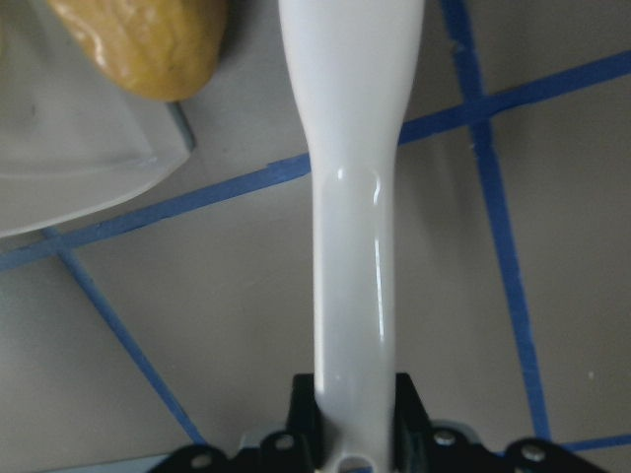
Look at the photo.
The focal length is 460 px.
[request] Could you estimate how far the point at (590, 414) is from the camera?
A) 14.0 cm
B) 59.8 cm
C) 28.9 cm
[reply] C
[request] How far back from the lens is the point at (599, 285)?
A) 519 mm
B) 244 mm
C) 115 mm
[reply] B
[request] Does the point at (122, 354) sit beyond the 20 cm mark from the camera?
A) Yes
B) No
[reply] A
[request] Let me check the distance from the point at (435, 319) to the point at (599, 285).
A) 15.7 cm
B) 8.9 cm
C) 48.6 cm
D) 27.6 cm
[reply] B
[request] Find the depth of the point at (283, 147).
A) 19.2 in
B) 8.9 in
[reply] B
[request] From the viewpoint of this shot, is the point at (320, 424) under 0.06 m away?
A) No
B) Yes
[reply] A
